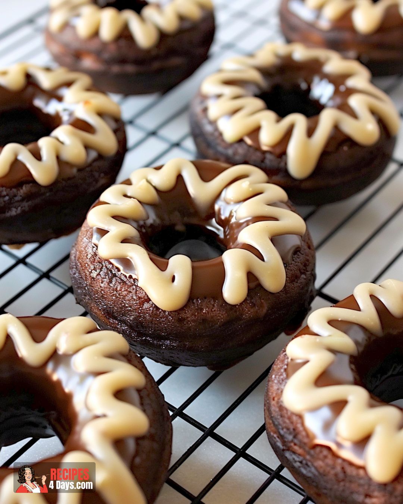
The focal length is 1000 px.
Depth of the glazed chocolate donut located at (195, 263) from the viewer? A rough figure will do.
324mm
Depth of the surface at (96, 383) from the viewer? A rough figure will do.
290mm
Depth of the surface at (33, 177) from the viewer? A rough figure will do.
355mm
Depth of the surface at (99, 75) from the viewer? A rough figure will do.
432mm
